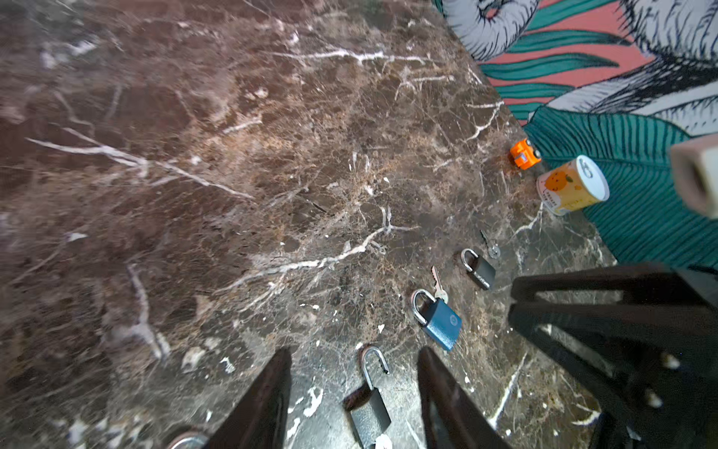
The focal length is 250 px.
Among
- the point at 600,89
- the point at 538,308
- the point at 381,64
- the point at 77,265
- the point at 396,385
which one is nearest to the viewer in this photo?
the point at 538,308

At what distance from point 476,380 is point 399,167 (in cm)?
24.8

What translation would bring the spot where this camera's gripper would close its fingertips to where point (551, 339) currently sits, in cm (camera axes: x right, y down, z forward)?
(11.7, 1.6, 5.2)

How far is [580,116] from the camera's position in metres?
0.49

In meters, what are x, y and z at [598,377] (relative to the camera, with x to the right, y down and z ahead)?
(0.132, 0.080, 0.134)

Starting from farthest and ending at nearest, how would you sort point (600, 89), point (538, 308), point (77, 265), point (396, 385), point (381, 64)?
point (600, 89)
point (381, 64)
point (396, 385)
point (77, 265)
point (538, 308)

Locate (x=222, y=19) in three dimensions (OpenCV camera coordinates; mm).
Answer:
(-159, -228, 311)

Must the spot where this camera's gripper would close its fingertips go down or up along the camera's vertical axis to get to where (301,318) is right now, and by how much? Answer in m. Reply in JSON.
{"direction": "down", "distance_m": 0.036}

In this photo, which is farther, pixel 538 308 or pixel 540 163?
pixel 540 163

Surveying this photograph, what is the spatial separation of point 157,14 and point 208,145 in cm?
16.3

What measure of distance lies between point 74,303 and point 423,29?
0.60m

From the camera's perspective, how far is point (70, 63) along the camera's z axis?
0.751 ft

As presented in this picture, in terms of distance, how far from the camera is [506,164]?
0.43m

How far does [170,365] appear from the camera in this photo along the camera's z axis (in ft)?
0.61

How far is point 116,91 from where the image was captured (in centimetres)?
23.5

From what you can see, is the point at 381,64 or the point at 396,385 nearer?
the point at 396,385

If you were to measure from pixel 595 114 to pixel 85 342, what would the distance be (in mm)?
753

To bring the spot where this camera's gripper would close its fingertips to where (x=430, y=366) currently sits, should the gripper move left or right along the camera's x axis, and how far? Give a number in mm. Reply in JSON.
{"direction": "right", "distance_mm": 26}

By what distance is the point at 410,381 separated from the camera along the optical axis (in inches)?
9.73

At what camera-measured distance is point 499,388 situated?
281 mm

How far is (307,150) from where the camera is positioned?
0.29 metres

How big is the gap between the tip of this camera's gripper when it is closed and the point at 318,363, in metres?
0.15

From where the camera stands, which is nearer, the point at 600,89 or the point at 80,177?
the point at 80,177

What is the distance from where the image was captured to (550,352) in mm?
146

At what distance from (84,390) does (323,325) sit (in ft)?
0.54

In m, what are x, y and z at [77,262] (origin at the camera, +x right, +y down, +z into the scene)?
(-0.202, 0.032, 0.185)

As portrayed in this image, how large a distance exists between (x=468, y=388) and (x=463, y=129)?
13.78 inches
